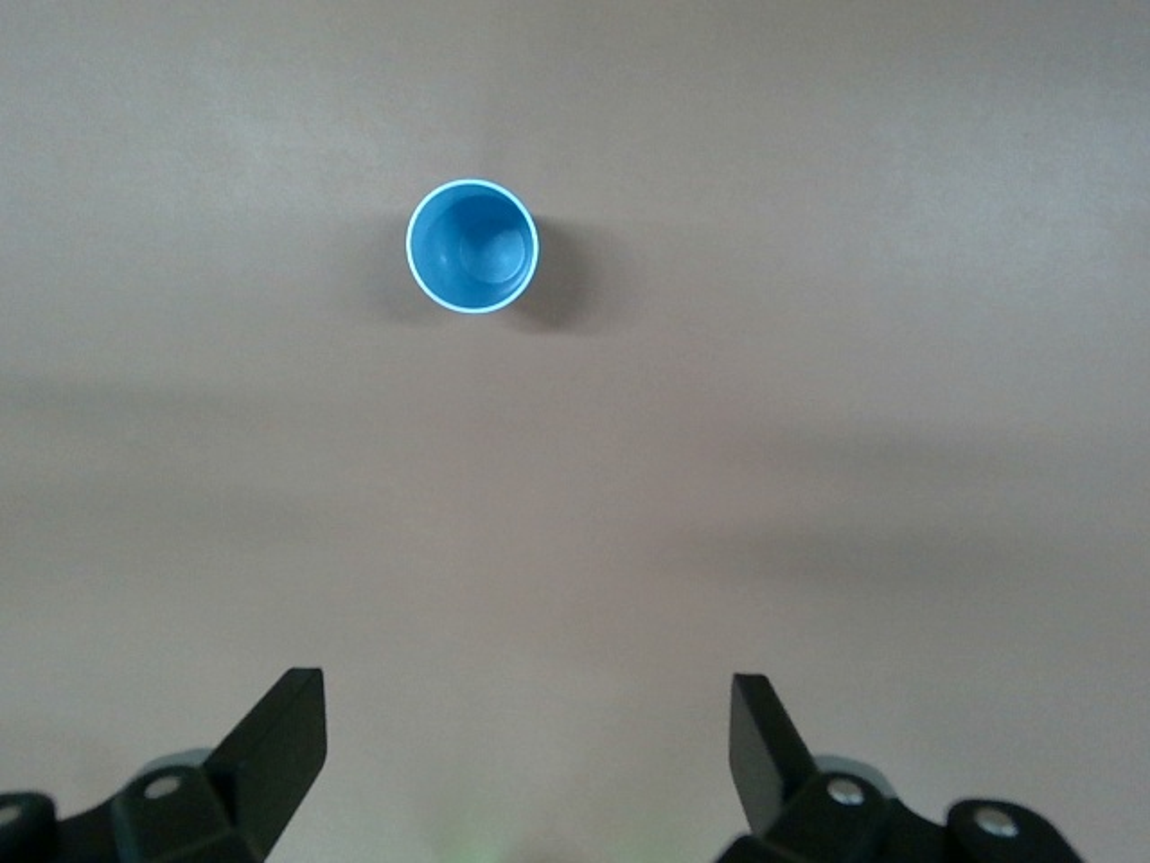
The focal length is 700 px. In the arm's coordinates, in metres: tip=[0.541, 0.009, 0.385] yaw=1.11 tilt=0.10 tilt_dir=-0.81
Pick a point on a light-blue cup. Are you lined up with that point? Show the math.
Light-blue cup: at (473, 238)
Going straight down, the gripper lands at: (577, 405)
Error right in the picture ~ -0.076 m
Error up in the picture ~ 0.128 m
Picture right, in the arm's axes = (cos(yaw), sin(yaw)) = (cos(1.11), sin(1.11)) = (0.445, 0.896)
Picture up, in the arm's axes = (-sin(yaw), cos(yaw)) = (-0.896, 0.445)
Move = error right * picture right + error up * picture up = -0.076 * (0.445, 0.896) + 0.128 * (-0.896, 0.445) = (-0.149, -0.011) m
Goal = tip + move = (0.541, 0.009) + (-0.149, -0.011) = (0.392, -0.002) m
Distance to move = sqrt((-0.149)**2 + (-0.011)**2) = 0.149 m
Lined up (within 0.02 m)? 0.149 >= 0.02, so no
